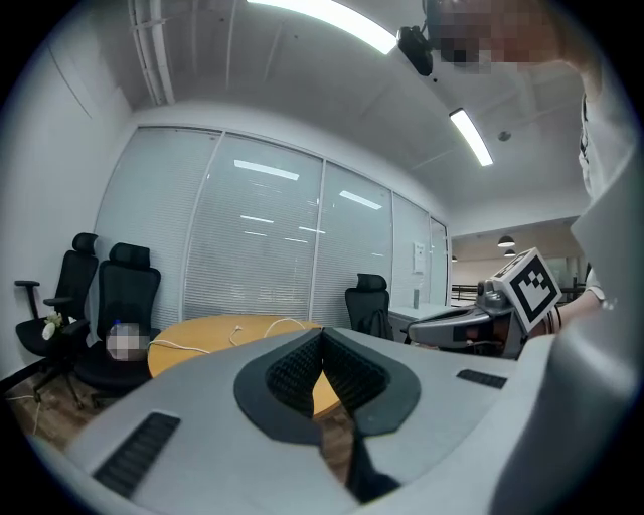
Of the table @ column 201, row 336 and point column 454, row 191, which has the smaller depth?
The table @ column 201, row 336
Is point column 417, row 300 nearer to the camera than point column 297, row 163, or the other way round?
Point column 297, row 163
Please tell me the depth of point column 326, row 142 as seen from the camera. Roughly is fine.
1.6 m
